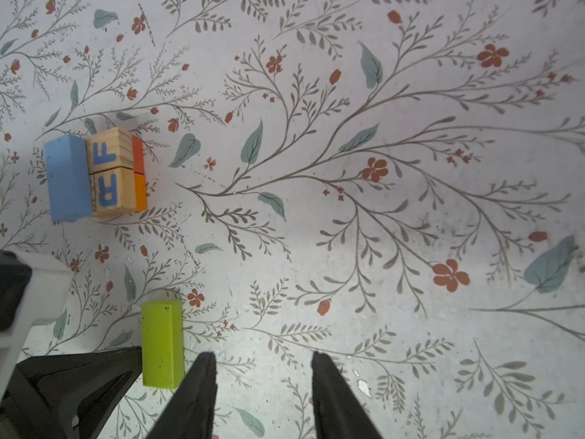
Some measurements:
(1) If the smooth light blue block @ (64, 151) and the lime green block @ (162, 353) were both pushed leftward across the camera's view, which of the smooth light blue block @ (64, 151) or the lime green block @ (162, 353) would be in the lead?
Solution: The smooth light blue block
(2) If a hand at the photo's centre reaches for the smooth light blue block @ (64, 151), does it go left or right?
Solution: Left
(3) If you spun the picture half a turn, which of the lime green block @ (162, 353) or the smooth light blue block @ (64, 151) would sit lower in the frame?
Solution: The smooth light blue block
